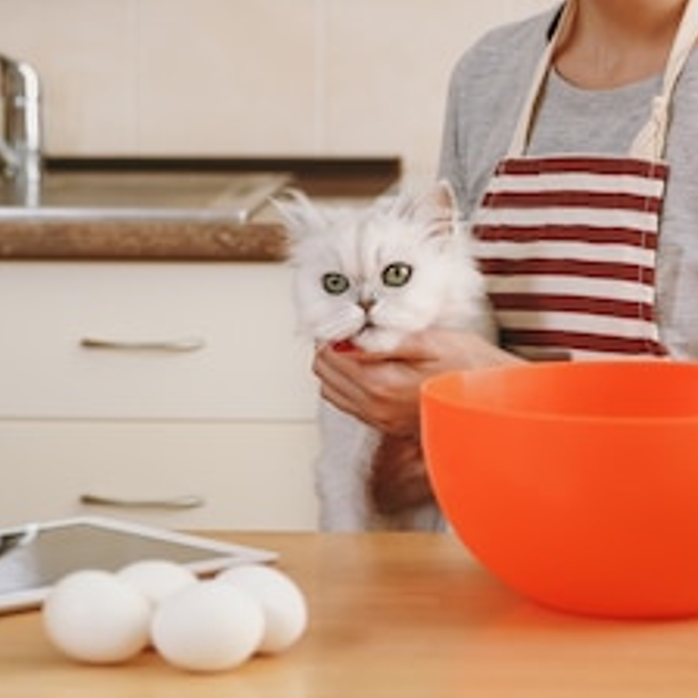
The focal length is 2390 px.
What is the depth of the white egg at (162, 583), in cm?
116.7
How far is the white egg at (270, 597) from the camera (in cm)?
114.6
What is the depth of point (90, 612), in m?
1.13
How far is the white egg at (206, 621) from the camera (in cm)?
111.6
